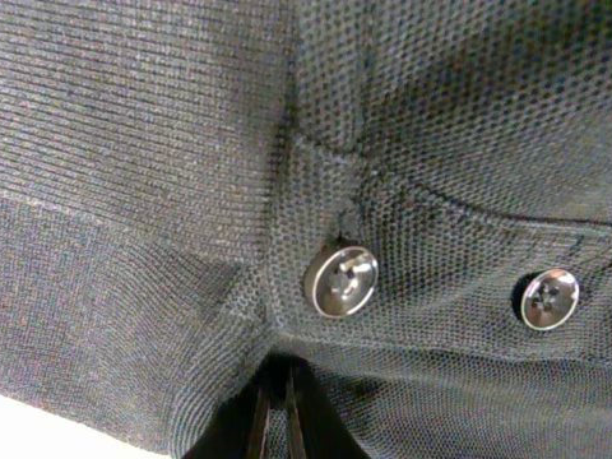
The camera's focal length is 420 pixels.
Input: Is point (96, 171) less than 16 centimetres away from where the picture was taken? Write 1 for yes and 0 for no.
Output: 1
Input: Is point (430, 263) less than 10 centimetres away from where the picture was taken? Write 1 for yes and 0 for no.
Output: 1
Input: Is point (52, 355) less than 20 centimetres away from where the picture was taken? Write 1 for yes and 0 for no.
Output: 1
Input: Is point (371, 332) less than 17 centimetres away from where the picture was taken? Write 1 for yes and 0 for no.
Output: 1
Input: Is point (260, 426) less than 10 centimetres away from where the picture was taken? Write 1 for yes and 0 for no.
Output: 1
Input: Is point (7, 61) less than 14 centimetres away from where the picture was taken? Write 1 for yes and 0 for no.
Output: 1
